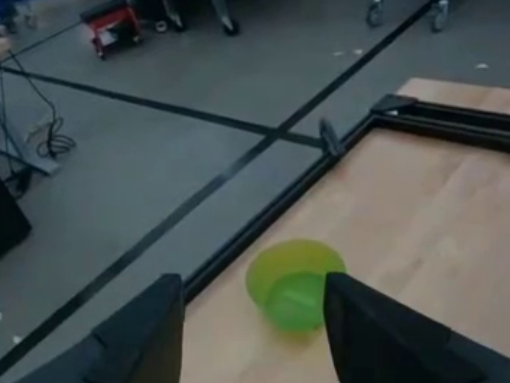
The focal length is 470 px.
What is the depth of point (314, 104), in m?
2.444
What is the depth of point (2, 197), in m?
2.047
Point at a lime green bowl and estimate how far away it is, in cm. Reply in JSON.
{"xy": [288, 270], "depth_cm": 61.1}
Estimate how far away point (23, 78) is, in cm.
391.6
